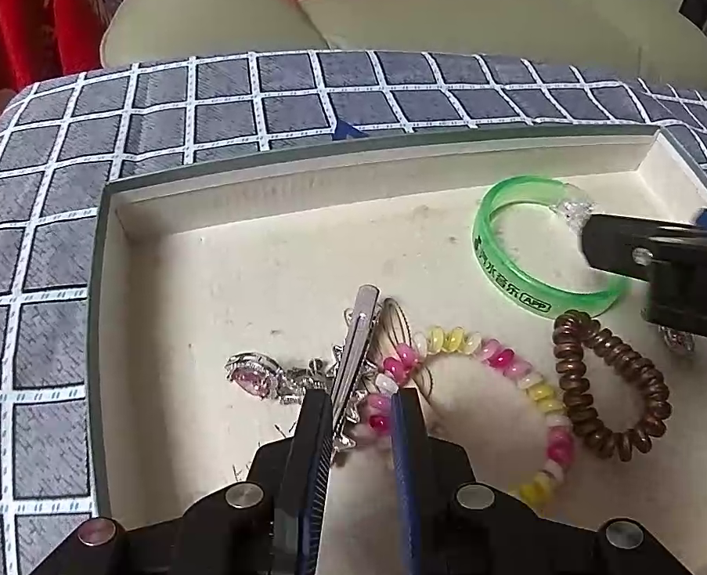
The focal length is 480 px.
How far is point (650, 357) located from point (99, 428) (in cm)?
20.6

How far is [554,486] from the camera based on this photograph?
0.143 m

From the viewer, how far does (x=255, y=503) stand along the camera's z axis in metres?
0.077

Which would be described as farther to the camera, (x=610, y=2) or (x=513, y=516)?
(x=610, y=2)

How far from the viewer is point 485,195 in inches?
7.99

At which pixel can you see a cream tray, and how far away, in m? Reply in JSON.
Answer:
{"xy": [279, 182], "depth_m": 0.192}

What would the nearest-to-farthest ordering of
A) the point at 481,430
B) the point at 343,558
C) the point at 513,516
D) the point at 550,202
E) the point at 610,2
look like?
the point at 513,516, the point at 343,558, the point at 481,430, the point at 550,202, the point at 610,2

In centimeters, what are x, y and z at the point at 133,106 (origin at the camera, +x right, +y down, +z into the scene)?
(-13.1, -10.6, 25.1)

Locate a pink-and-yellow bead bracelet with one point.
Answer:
(514, 362)

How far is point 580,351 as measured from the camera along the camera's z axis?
0.169 meters

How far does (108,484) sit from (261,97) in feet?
0.741

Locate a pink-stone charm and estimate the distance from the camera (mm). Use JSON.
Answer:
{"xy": [251, 370], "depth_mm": 150}

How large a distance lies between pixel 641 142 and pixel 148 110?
0.286 m

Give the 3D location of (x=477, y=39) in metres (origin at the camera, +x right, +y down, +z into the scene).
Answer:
(0.152, -0.307, 0.530)

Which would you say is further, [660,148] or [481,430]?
[660,148]

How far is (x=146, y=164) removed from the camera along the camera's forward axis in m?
0.224

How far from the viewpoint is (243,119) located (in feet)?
0.822

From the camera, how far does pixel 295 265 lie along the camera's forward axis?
7.50 inches

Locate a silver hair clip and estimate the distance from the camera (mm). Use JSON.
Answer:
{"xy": [358, 323], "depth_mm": 166}

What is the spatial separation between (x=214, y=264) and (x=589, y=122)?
0.832 feet

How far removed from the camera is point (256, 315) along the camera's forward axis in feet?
0.577
